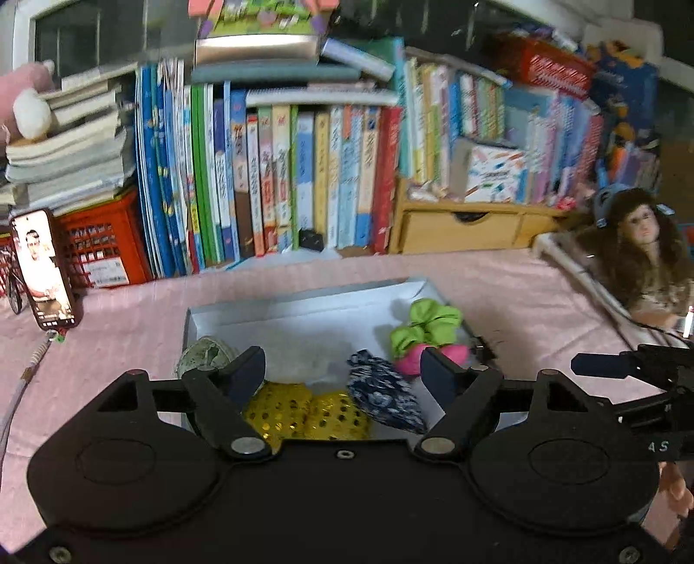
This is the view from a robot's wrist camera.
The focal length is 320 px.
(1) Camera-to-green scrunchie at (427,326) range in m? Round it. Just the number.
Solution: 0.32
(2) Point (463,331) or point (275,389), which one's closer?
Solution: point (275,389)
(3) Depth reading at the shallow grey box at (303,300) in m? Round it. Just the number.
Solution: 0.37
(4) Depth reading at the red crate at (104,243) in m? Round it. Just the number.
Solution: 0.35
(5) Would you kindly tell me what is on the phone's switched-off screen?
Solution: The phone's screen is actually on, showing a person.
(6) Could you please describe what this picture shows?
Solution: A black gripper is held over a shallow pale box of colourful fabric items on a cloth-covered table, with a row of books, a lit phone and a long-haired doll around it.
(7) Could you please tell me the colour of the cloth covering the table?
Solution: Light pink.
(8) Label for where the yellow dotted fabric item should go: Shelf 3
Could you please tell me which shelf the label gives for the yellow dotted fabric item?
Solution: Shelf 3.
